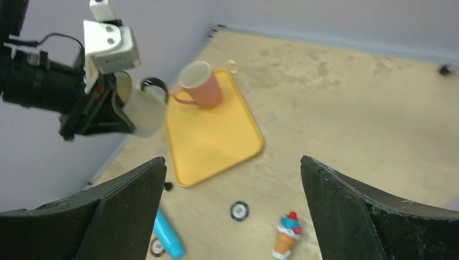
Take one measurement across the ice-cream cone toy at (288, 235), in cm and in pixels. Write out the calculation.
Real size ≈ 3.5 cm
Edge pixels: (277, 233), (299, 238)
Size in pixels = sqrt((299 - 277)^2 + (238 - 233)^2) = 23 px
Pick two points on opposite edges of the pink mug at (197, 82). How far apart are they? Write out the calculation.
Real size ≈ 10.1 cm
Edge pixels: (178, 79), (220, 87)
Size in pixels = sqrt((220 - 178)^2 + (87 - 79)^2) = 43 px
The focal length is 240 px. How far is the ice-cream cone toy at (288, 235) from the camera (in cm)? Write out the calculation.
Depth = focal length * real size / size in pixels = 240 * 3.5 / 23 = 36.5 cm
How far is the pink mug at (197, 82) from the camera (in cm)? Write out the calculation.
Depth = focal length * real size / size in pixels = 240 * 10.1 / 43 = 56.4 cm
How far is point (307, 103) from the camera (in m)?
0.539
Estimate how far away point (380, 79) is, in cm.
50.9
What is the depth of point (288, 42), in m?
0.660
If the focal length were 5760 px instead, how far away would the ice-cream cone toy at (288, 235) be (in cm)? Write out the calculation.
Depth = focal length * real size / size in pixels = 5760 * 3.5 / 23 = 876.5 cm
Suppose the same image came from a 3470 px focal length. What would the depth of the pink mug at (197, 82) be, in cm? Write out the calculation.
Depth = focal length * real size / size in pixels = 3470 * 10.1 / 43 = 815.0 cm
